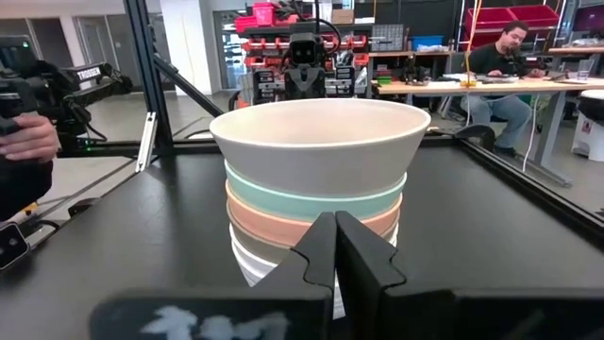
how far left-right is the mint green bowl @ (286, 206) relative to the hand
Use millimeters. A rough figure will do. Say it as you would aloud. left: twenty-two millimetres
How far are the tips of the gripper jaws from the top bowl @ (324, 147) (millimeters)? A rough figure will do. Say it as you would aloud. seventy-five millimetres
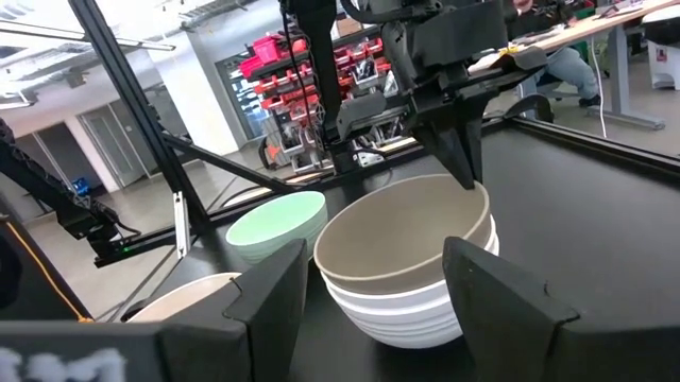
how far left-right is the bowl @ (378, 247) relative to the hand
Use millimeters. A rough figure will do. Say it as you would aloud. right: twenty-five millimetres
